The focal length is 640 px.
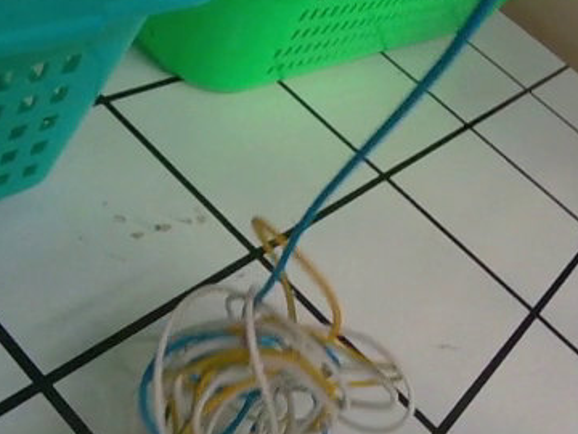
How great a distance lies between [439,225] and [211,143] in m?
0.120

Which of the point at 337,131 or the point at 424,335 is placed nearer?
the point at 424,335

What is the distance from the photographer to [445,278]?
294 mm

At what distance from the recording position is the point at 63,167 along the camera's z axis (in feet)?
0.826

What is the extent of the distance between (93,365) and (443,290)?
160 mm

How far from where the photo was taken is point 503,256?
0.322 meters

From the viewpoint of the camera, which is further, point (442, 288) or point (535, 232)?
point (535, 232)

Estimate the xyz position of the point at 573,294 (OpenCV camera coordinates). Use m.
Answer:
(0.148, 0.040, 0.324)

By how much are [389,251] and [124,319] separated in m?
0.129

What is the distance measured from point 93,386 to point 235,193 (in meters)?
0.111

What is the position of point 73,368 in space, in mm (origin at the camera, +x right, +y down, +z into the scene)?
(-68, 48, 197)

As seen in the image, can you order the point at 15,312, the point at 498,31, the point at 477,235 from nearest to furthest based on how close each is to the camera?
the point at 15,312 < the point at 477,235 < the point at 498,31

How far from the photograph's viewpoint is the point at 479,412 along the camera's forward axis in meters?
0.246

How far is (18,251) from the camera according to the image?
0.218 m

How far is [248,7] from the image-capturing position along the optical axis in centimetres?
26.9

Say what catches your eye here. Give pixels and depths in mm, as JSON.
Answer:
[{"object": "tiles", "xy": [541, 208], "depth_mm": 368}]

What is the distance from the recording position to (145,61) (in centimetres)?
31.6

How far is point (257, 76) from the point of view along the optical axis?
319 millimetres
